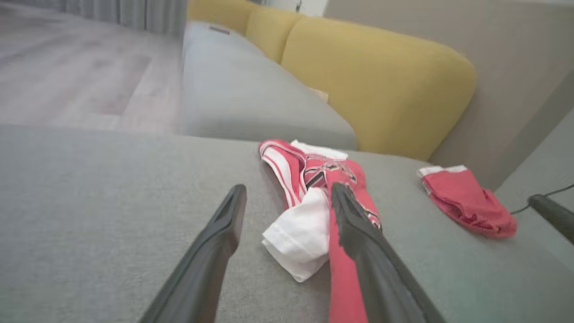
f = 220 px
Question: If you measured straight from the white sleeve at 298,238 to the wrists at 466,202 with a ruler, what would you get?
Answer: roughly 35.4 cm

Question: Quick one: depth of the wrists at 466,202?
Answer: roughly 37.4 cm

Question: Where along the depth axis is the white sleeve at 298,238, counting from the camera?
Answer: roughly 19.3 cm

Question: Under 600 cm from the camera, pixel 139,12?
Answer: yes

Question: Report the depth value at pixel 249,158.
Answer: roughly 34.7 cm

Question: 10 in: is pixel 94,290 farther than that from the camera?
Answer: no

